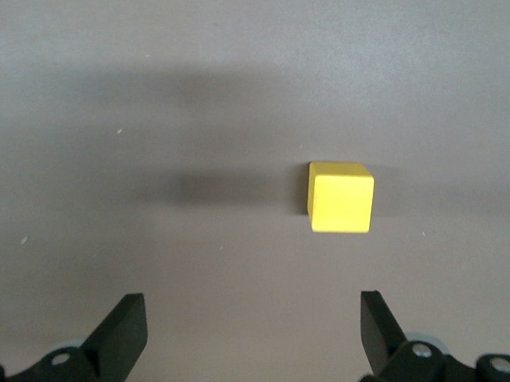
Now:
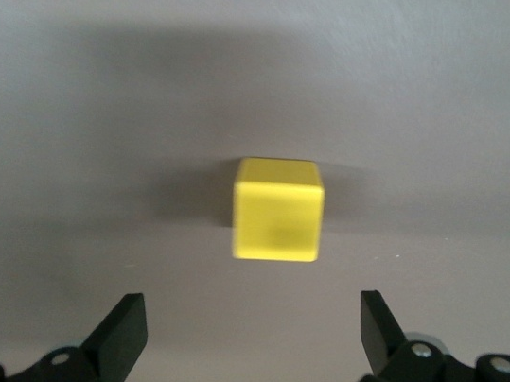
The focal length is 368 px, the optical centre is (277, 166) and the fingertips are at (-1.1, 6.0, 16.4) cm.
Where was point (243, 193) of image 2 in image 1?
[318, 182]
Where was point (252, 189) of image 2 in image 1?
[324, 179]
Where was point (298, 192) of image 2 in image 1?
[358, 181]
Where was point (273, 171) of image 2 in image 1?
[336, 169]
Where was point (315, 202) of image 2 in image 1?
[370, 187]
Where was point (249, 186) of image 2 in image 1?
[322, 177]
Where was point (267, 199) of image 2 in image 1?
[335, 186]
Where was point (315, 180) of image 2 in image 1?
[367, 173]
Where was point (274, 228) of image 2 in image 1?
[340, 207]
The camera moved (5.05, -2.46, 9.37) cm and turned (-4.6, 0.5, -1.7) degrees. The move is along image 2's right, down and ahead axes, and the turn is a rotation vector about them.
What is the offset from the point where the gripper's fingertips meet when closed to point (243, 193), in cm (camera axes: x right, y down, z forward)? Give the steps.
Same point in image 1: (318, 182)
Lens distortion: small
Without the rotation = (318, 182) rotated by (4.6, -0.5, 1.7) degrees = (315, 154)
Parallax in x = 315 - 243 = 72 px
Pixels from centre = 315 - 277 = 38 px
Depth = (focal length × move right - pixels from centre × move ahead) / parallax = (368 × 5.05 - 38 × 9.37) / 72 = (1858.4 - 356.06) / 72 = 1502.34 / 72 = 20.9 cm
Right of the camera = (x - centre x) × depth / focal length = (243 - 277) × 20.9 / 368 = -1.9 cm
Down from the camera = (y - centre y) × depth / focal length = (193 - 166) × 20.9 / 368 = 1.5 cm
From the fingertips = (right, down, depth) - fingertips = (-1.9, 1.5, 20.9) - (-1.1, 6.0, 16.4) = (-0.8, -4.5, 4.5) cm
Is that point where the fingertips would close? no
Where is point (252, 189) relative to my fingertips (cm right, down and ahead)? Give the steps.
Same point in image 1: (324, 179)
Lens distortion: small
Without the rotation = (324, 179) rotated by (4.6, -0.5, 1.7) degrees = (321, 151)
Parallax in x = 321 - 252 = 69 px
Pixels from centre = 321 - 277 = 44 px
Depth = (focal length × move right - pixels from centre × move ahead) / parallax = (368 × 5.05 - 44 × 9.37) / 69 = (1858.4 - 412.28) / 69 = 1446.12 / 69 = 21.0 cm
Right of the camera = (x - centre x) × depth / focal length = (252 - 277) × 21.0 / 368 = -1.4 cm
Down from the camera = (y - centre y) × depth / focal length = (189 - 166) × 21.0 / 368 = 1.3 cm
From the fingertips = (right, down, depth) - fingertips = (-1.4, 1.3, 21.0) - (-1.1, 6.0, 16.4) = (-0.3, -4.7, 4.6) cm
Is that point where the fingertips would close? no
